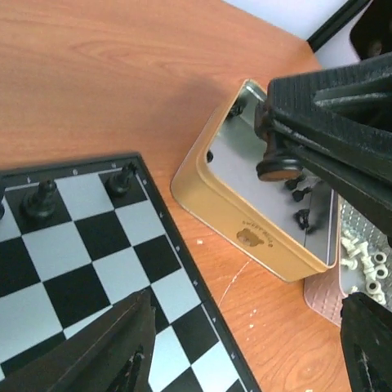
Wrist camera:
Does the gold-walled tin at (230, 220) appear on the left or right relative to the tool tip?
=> left
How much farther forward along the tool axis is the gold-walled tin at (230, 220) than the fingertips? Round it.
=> approximately 8 in
